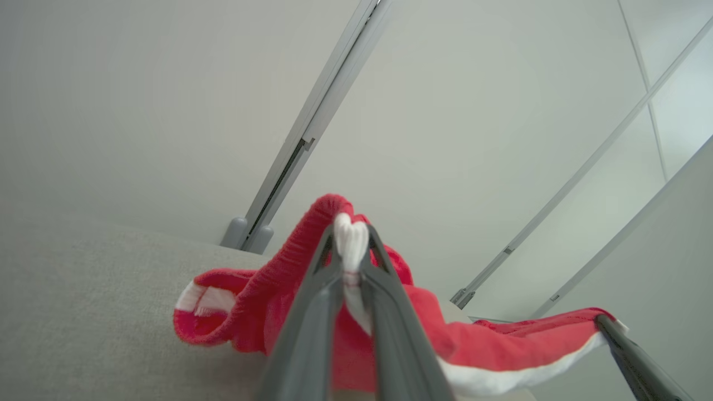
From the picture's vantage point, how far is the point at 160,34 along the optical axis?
431mm

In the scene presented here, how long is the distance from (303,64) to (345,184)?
30.0cm

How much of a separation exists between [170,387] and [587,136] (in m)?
1.328

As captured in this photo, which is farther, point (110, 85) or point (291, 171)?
point (291, 171)

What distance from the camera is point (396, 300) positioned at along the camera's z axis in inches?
2.83

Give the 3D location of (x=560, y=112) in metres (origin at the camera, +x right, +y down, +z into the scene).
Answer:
(0.654, -0.325, 0.867)

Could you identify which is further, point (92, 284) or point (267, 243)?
point (267, 243)

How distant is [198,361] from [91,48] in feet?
1.702

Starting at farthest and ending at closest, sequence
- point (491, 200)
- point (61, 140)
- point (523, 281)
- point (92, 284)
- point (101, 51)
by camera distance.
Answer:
point (523, 281), point (491, 200), point (61, 140), point (101, 51), point (92, 284)

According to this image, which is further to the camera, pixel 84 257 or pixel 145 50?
pixel 145 50

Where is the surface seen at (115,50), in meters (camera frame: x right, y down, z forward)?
(-0.396, -0.264, 0.419)

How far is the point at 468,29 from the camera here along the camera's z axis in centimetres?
62.0

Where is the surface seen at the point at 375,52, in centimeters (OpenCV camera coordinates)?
(3.6, -34.6, 58.1)

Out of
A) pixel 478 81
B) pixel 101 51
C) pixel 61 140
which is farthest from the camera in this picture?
pixel 478 81

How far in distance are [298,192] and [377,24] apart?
0.413 m

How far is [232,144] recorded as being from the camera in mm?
573

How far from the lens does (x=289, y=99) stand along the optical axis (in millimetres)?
570

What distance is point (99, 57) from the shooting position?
0.414 metres

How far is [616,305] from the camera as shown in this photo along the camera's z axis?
94.8 centimetres

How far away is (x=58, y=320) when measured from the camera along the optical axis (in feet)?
0.608

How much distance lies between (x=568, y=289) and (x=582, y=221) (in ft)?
1.289

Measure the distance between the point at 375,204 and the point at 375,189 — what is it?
0.049 meters

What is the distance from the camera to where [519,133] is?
2.805ft
